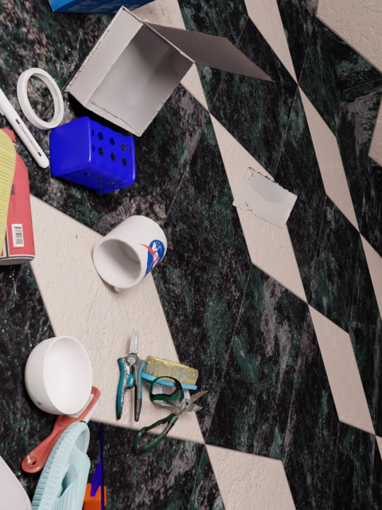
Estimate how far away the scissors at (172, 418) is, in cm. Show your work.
Edge pixels: (168, 375), (138, 454)
True size across the line of sight ~ 14.3 cm
Apparent size = sqrt((168 - 138)**2 + (454 - 375)**2) = 85 px
Focal length ~ 650 px
Distance from the camera = focal length * true size / apparent size = 650 * 14.3 / 85 = 109.4 cm
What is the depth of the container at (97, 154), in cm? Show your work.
Edge pixels: (49, 154), (134, 154)
True size across the line of sight ~ 13.3 cm
Apparent size = 134 - 49 = 85 px
Distance from the camera = focal length * true size / apparent size = 650 * 13.3 / 85 = 101.7 cm
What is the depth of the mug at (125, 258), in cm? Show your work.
Edge pixels: (102, 279), (157, 223)
True size across the line of sight ~ 12.9 cm
Apparent size = sqrt((157 - 102)**2 + (279 - 223)**2) = 78 px
Distance from the camera = focal length * true size / apparent size = 650 * 12.9 / 78 = 107.5 cm
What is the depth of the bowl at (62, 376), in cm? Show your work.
Edge pixels: (58, 336), (58, 415)
True size across the line of sight ~ 10.7 cm
Apparent size = 415 - 336 = 79 px
Distance from the camera = focal length * true size / apparent size = 650 * 10.7 / 79 = 88.0 cm
